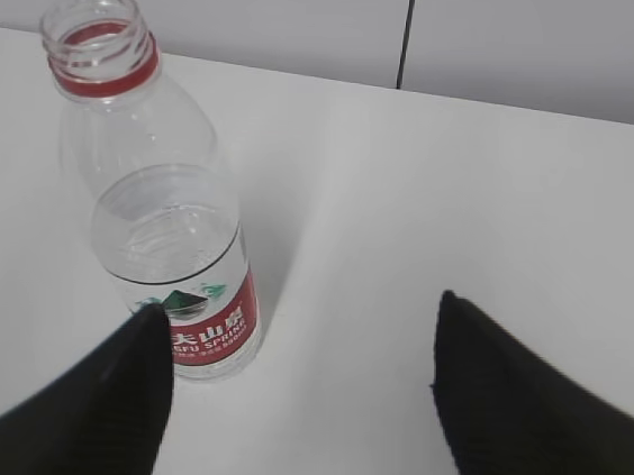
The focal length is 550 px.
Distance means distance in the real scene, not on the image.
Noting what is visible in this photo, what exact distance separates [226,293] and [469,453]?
0.17 m

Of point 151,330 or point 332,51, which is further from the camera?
point 332,51

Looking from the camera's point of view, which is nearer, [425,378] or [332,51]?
[425,378]

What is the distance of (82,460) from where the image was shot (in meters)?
0.07

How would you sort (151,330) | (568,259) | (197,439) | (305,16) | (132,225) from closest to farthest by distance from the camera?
1. (151,330)
2. (132,225)
3. (197,439)
4. (568,259)
5. (305,16)

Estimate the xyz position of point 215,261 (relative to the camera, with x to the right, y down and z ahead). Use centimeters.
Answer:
(-4.4, 1.0, 23.7)

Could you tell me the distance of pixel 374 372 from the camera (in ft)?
1.10

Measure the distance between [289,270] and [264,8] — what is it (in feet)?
0.78

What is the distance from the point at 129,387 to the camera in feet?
0.31

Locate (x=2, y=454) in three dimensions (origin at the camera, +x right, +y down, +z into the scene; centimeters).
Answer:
(-3.8, 2.6, 6.8)

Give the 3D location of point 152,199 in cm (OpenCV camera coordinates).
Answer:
(-6.1, -1.4, 20.3)

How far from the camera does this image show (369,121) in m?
0.45

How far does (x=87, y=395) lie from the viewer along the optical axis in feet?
0.27

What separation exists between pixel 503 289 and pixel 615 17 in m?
0.23

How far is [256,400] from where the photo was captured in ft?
1.07

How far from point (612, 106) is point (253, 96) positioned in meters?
0.31

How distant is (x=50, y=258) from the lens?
38.2cm

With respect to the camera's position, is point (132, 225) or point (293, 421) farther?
point (293, 421)

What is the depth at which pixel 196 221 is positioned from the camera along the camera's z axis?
0.718 feet

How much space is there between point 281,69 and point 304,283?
239mm

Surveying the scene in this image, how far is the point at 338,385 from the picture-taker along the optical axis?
1.082 ft

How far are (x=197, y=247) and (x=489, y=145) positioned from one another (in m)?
0.29

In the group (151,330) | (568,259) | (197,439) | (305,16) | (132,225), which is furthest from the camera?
(305,16)
